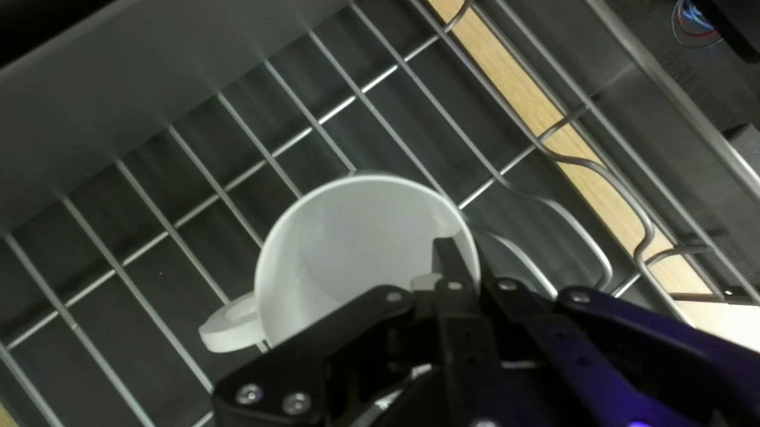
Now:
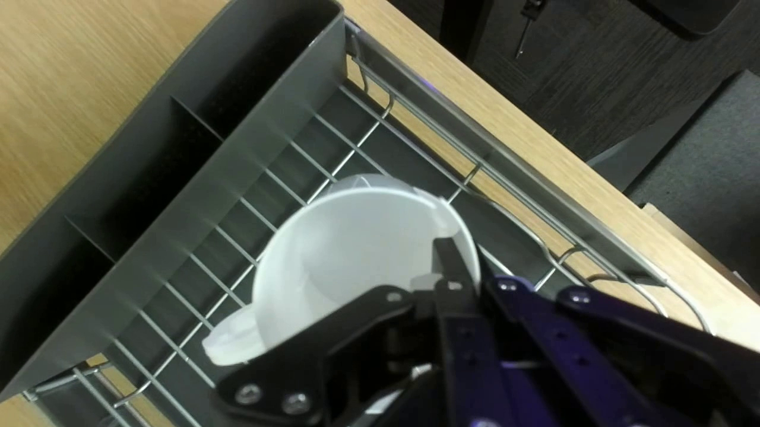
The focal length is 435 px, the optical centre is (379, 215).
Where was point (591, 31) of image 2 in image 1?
hidden
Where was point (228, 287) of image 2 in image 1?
[169, 224]
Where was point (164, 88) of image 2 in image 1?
out of view
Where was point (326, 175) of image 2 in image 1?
[353, 90]
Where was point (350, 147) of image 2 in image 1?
[394, 59]
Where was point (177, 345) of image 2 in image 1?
[62, 302]
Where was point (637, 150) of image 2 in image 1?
hidden
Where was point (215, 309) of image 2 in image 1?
[141, 255]
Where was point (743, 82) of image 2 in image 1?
[746, 133]
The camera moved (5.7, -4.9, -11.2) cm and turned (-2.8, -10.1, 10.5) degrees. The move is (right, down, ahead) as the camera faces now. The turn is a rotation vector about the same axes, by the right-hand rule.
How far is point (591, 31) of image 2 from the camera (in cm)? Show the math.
Same point in image 1: hidden, so can't triangulate
Depth by eye ≈ 119.7 cm
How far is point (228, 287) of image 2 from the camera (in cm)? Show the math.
Same point in image 1: (169, 224)
Lens distortion: small
Without the rotation = (169, 224) rotated by (2.8, 10.1, -10.5) degrees = (260, 232)
Shift in y = 232 − 287 = -55 px
Pixels from centre = 232 − 215 = 17 px
Depth = (focal length × move down − pixels from centre × move ahead) / shift = (435 × (-4.9) − 17 × (-11.2)) / (-55) = (-2131.5 − (-190.4)) / (-55) = -1941.1 / (-55) = 35.3 cm
